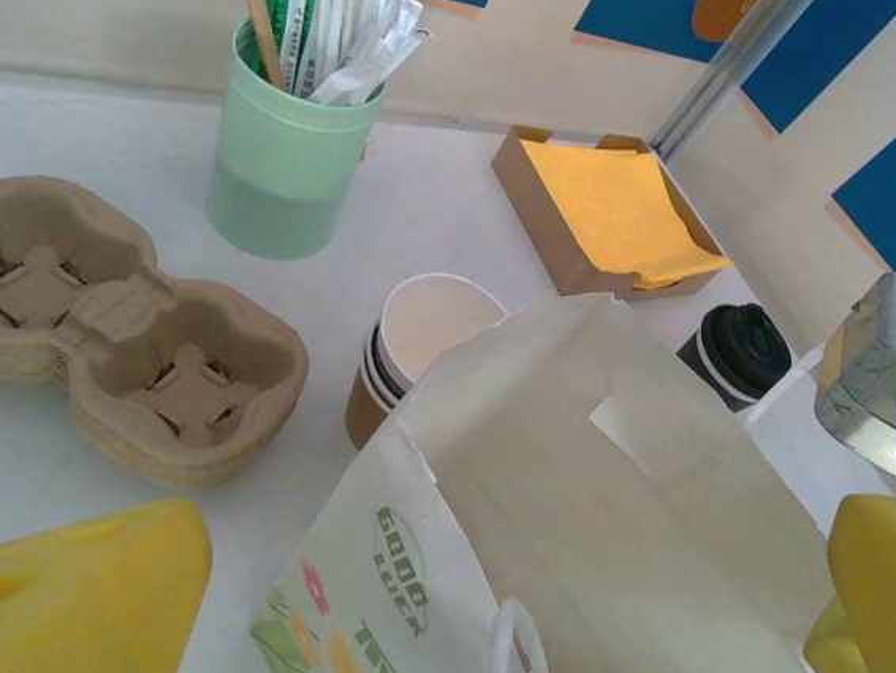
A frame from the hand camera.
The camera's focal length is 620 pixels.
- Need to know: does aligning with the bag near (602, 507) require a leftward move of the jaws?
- Nope.
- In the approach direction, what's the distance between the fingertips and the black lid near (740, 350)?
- ~36.5 centimetres.
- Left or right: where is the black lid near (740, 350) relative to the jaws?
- Right.
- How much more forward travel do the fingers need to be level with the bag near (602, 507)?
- ~14.6 centimetres.
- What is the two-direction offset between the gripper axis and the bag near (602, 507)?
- Right 4.1 centimetres, down 13.7 centimetres.
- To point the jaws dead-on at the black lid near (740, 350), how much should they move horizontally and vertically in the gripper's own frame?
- Right 18.3 centimetres, down 18.3 centimetres.
